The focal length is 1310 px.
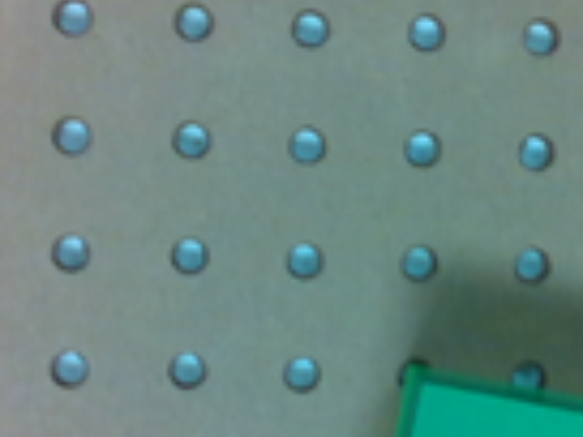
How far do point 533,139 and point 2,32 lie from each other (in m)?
0.117

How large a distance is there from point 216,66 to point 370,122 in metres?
0.035

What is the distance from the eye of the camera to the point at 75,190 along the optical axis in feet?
0.945

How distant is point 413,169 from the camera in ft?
0.946

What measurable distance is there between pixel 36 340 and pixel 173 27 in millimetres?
74

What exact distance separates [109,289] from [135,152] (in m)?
0.030

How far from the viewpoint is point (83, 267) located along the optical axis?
0.289 metres

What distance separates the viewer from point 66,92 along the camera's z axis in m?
0.287

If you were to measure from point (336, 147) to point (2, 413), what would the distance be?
0.303 ft

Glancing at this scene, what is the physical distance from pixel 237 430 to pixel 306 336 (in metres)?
0.026

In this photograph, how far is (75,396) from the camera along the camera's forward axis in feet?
0.951

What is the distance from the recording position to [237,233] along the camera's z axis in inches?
11.36

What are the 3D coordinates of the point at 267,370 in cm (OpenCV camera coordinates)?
(-0.5, 3.4, 29.0)

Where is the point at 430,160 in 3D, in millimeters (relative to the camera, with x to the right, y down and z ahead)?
(31, -13, 290)

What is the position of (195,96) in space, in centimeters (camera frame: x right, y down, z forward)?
(-2.1, -2.6, 28.7)

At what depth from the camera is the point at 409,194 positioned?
28.8cm

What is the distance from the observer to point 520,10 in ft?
0.942

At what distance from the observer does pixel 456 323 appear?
0.290 meters
